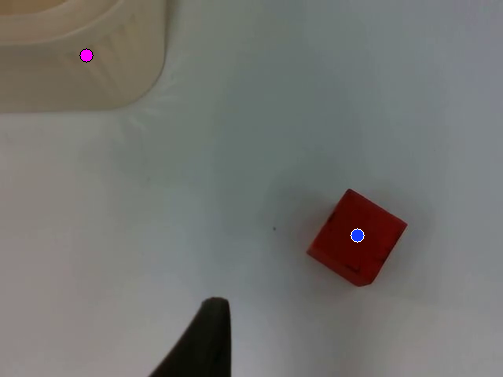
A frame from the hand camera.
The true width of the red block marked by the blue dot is 5 cm.
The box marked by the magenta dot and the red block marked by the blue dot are 22 cm apart.
